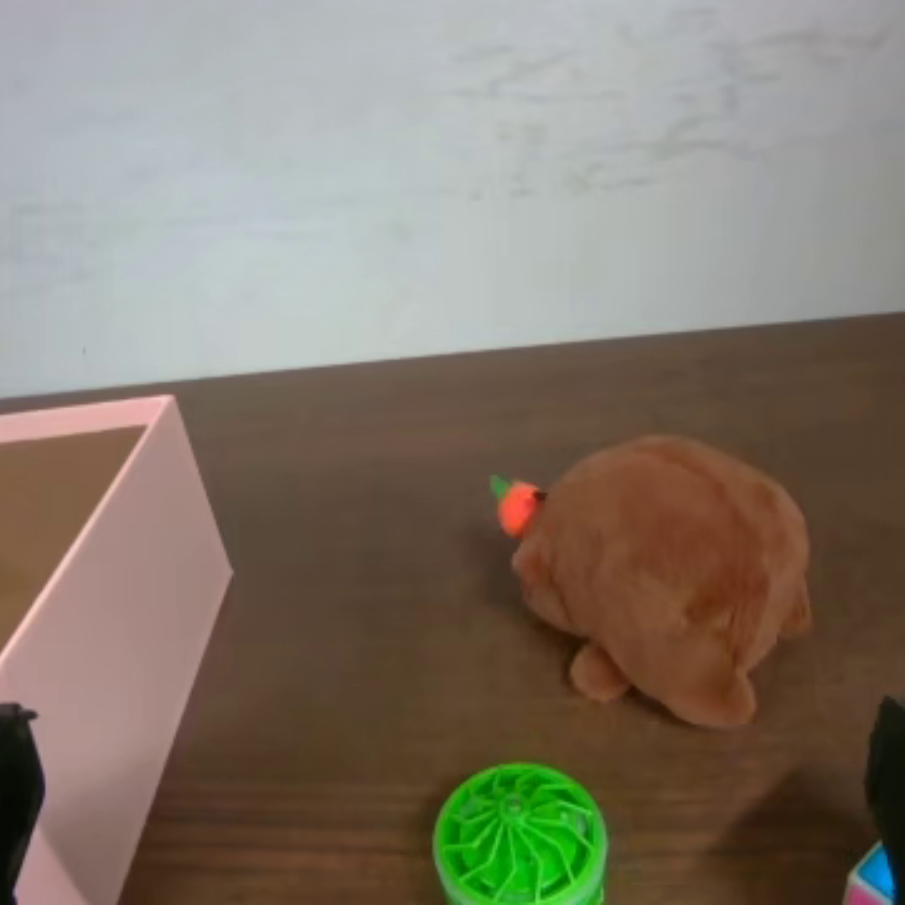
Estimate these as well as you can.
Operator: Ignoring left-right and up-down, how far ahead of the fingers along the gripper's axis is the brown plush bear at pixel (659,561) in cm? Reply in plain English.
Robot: 16.9 centimeters.
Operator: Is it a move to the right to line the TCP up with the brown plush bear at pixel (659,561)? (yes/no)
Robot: yes
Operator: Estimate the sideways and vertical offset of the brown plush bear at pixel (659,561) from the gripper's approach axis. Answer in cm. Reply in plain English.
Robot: You'd move 7.7 centimeters to the right and 8.1 centimeters down.
